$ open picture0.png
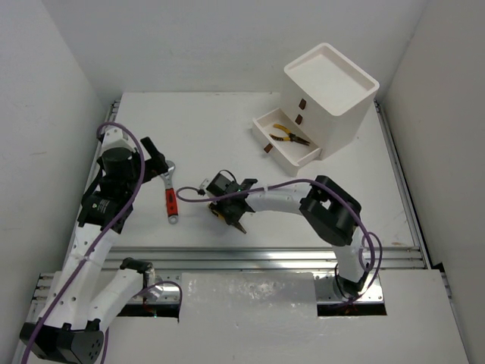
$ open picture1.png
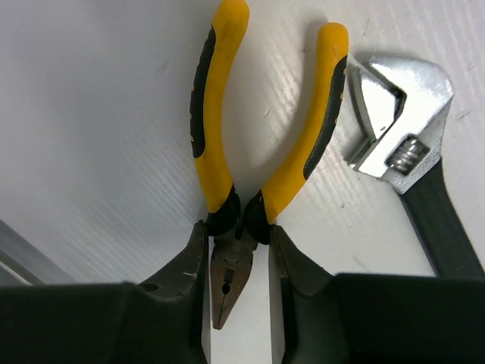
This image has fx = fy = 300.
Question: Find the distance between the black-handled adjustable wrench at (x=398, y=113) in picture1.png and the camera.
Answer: 0.122 metres

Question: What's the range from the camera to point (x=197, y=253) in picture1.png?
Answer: 0.103 metres

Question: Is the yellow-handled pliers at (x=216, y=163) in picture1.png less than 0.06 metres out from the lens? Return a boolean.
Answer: false

